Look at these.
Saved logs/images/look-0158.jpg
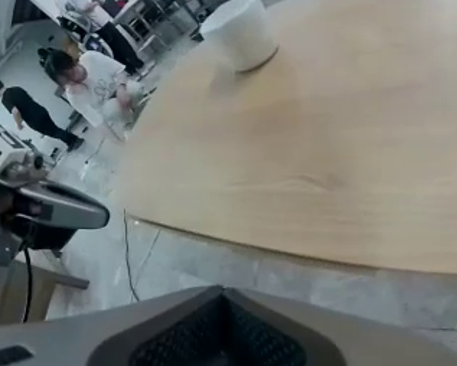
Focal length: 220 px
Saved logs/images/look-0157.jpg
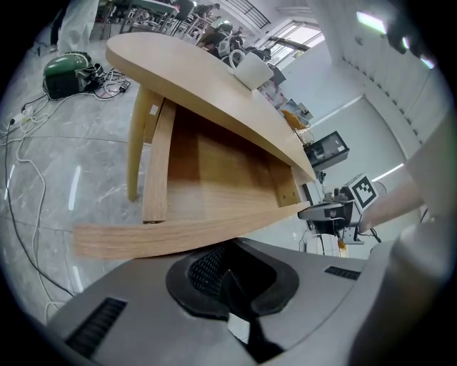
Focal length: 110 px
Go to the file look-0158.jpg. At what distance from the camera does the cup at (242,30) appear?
About 28.4cm

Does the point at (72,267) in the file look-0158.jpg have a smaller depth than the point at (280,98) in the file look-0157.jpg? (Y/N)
Y

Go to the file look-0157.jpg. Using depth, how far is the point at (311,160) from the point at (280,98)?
About 214.2cm

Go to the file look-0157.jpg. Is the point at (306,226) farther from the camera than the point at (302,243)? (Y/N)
Y

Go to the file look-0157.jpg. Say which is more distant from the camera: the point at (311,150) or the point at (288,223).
The point at (311,150)

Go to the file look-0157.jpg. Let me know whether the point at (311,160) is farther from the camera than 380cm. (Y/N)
N

